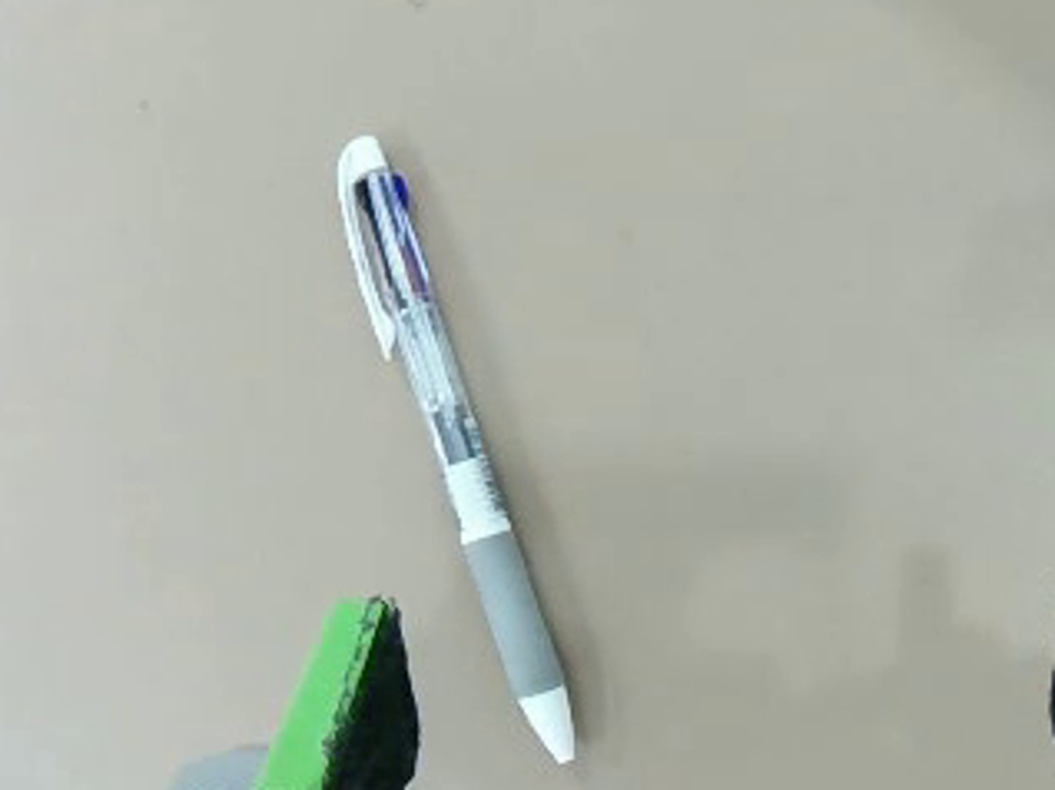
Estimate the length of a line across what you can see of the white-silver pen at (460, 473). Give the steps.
True span ≈ 14.2 cm
Opposite edges: (352, 140), (554, 762)
Apparent span = √((554 − 352)² + (762 − 140)²) = 654 px
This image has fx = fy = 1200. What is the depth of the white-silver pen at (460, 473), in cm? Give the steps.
Depth = focal length × true span ÷ apparent span = 1200 × 14.2 ÷ 654 = 26.1 cm
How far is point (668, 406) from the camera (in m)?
0.248
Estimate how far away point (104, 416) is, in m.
0.267
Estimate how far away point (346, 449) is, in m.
0.257
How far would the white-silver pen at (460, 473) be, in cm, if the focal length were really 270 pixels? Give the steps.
Depth = focal length × true span ÷ apparent span = 270 × 14.2 ÷ 654 = 5.9 cm
